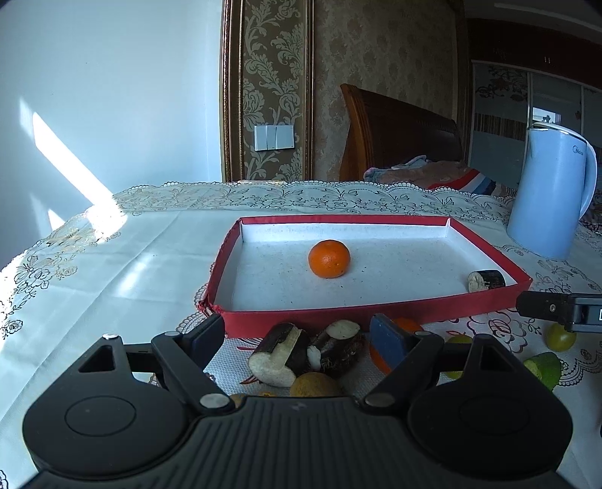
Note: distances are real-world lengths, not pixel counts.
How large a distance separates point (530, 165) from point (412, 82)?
164.2 centimetres

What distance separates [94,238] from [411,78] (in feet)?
6.609

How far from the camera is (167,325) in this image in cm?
22.0

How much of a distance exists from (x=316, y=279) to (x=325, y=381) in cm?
14.9

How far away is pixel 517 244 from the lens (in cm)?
39.2

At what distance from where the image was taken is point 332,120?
120.5 cm

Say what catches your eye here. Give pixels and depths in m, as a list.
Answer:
- wooden headboard (395, 132): 1.395 m
- brownish round fruit (314, 386): 0.149 m
- red tray (357, 315): 0.202 m
- tangerine (329, 259): 0.281 m

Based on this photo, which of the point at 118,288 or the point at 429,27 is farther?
the point at 429,27

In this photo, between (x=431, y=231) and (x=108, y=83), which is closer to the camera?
(x=431, y=231)

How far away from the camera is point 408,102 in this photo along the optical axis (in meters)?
1.620

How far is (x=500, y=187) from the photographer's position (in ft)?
6.043

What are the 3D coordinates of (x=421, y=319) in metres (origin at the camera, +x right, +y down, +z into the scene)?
(0.106, 0.059, 0.220)

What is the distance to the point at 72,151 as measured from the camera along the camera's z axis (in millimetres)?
579

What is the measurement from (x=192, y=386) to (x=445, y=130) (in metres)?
2.547

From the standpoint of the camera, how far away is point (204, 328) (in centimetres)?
11.5

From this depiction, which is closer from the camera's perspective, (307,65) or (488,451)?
(488,451)

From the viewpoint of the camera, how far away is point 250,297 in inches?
10.34

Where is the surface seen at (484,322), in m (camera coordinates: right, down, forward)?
(0.181, 0.071, 0.224)
